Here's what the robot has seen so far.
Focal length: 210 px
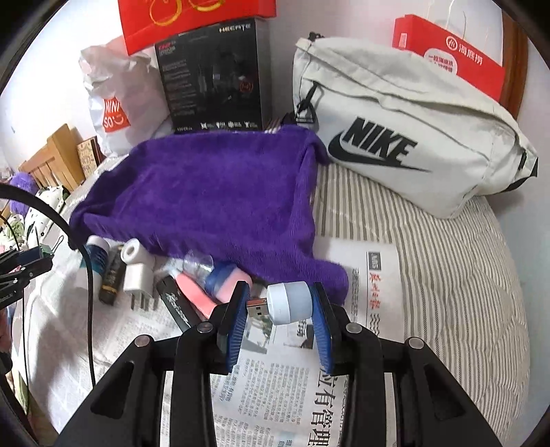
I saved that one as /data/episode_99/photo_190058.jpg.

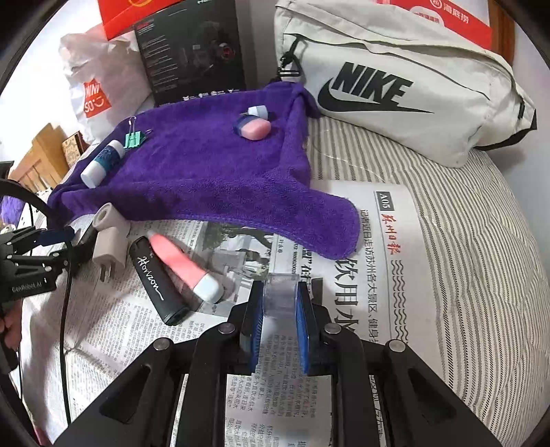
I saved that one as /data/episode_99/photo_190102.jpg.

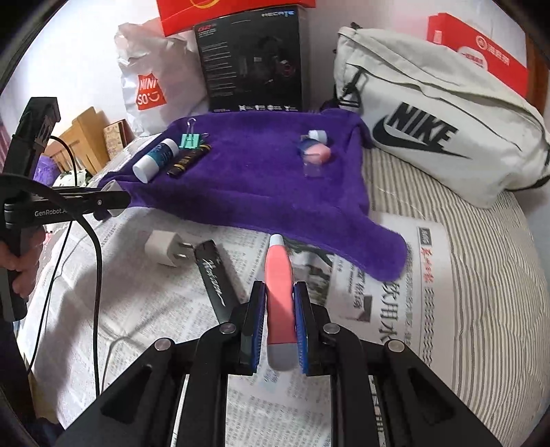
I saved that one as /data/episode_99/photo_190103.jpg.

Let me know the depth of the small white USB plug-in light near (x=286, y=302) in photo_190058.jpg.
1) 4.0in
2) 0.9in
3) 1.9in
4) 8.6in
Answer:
1) 4.0in
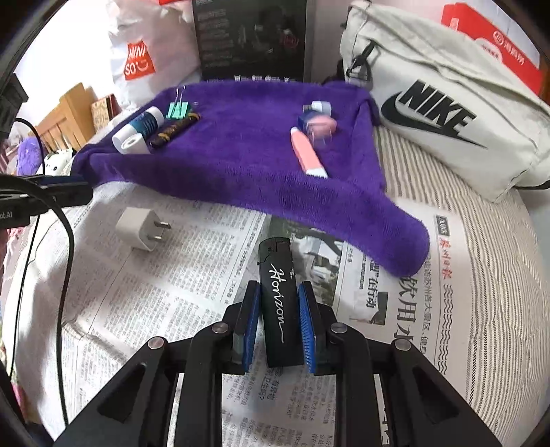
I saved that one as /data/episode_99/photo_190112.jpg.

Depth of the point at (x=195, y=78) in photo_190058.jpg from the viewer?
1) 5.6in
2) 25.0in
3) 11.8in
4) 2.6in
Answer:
3) 11.8in
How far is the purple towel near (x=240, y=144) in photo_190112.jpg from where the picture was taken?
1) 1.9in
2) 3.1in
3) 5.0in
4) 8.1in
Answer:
4) 8.1in
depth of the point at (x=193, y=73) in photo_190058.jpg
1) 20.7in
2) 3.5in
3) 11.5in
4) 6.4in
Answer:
3) 11.5in
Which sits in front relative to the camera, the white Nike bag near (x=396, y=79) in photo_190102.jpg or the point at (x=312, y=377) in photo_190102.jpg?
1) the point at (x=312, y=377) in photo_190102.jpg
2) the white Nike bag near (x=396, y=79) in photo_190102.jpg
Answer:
1) the point at (x=312, y=377) in photo_190102.jpg
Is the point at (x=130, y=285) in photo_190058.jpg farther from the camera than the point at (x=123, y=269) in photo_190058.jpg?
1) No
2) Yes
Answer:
1) No
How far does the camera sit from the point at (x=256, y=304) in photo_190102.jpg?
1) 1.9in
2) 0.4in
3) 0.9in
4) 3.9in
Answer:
4) 3.9in
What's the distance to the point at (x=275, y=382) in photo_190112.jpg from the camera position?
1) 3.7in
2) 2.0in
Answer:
1) 3.7in
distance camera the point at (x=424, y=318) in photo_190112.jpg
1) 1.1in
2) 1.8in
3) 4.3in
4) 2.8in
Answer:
3) 4.3in
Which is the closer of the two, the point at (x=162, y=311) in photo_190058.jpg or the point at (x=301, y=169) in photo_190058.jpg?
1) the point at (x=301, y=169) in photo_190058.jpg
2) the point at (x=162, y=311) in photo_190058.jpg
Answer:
2) the point at (x=162, y=311) in photo_190058.jpg
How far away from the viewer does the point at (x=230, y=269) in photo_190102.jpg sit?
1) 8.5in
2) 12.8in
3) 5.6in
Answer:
3) 5.6in
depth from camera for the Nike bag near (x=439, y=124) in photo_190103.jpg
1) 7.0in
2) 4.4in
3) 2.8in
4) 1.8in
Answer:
1) 7.0in
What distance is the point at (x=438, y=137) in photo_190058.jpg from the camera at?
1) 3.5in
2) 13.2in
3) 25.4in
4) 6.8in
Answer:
4) 6.8in
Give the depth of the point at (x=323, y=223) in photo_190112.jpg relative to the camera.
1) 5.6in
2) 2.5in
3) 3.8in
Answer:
1) 5.6in
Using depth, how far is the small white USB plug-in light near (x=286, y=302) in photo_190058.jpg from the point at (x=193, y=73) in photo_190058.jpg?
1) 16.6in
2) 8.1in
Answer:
1) 16.6in
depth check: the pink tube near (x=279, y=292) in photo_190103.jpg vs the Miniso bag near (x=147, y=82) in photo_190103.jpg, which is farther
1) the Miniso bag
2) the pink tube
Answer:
1) the Miniso bag
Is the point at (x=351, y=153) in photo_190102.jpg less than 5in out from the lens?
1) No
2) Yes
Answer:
1) No
